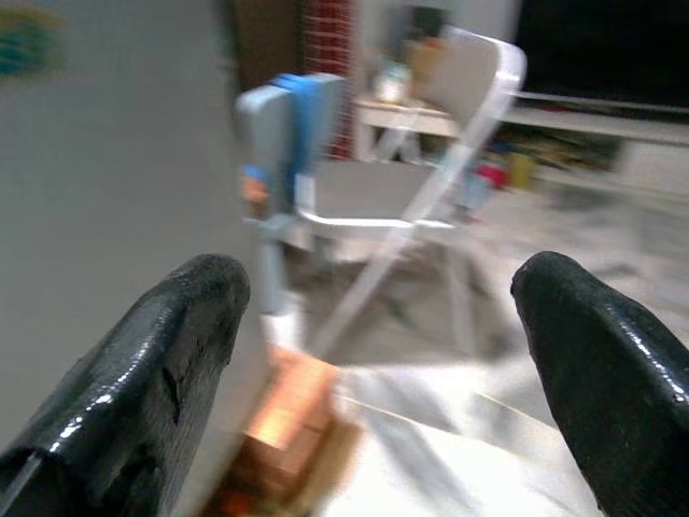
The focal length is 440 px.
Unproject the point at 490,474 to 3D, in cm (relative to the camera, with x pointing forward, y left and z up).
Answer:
(86.2, -29.2, -43.7)

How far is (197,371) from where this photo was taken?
7.5 centimetres

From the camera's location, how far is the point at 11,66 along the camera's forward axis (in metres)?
0.277

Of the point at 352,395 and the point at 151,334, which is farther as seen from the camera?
the point at 352,395

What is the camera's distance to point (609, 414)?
0.224 ft

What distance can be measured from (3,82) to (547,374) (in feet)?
1.137

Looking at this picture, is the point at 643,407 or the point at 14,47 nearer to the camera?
the point at 643,407

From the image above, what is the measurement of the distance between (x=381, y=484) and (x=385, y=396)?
0.202 meters

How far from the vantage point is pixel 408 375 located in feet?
3.499

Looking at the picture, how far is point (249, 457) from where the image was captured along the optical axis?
2.538 feet

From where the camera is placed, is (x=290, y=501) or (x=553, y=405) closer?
(x=553, y=405)

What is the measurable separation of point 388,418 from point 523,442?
0.955ft

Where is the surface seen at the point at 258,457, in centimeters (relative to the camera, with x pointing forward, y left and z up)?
(75.9, 15.0, -35.3)

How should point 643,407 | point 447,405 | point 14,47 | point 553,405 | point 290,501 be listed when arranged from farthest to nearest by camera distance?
point 447,405
point 290,501
point 14,47
point 553,405
point 643,407

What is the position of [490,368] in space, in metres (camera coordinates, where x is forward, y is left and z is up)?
(1.086, -0.367, -0.283)

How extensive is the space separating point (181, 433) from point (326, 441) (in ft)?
2.858

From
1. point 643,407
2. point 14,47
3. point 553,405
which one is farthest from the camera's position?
point 14,47

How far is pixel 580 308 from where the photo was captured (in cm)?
7.6

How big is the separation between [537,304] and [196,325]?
6.9 centimetres

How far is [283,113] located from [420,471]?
827mm

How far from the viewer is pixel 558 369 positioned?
0.083m

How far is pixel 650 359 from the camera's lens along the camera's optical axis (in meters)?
0.062

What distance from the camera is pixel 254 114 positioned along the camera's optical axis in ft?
3.030
